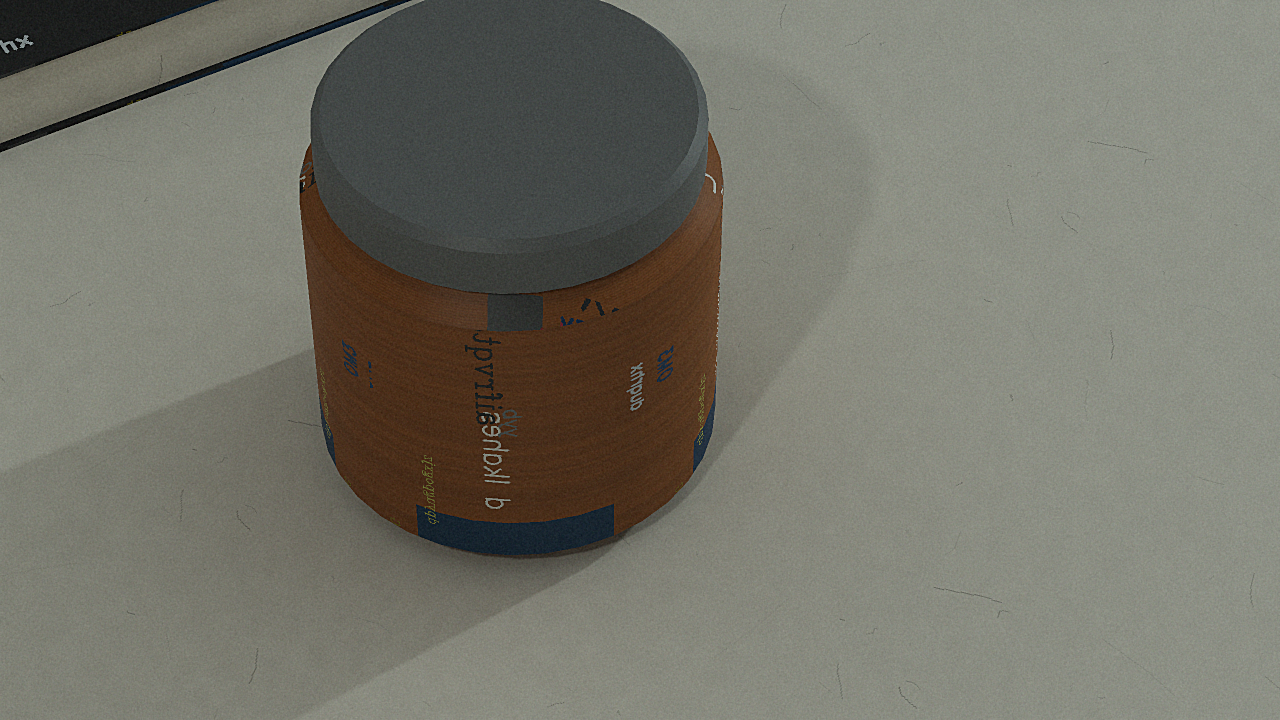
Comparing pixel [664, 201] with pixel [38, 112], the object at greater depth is pixel [38, 112].
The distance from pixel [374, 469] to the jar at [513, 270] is 75 millimeters.
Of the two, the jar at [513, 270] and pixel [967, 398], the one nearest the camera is the jar at [513, 270].
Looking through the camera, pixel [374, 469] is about 649 millimeters away.
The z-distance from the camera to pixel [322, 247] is 617 millimeters.
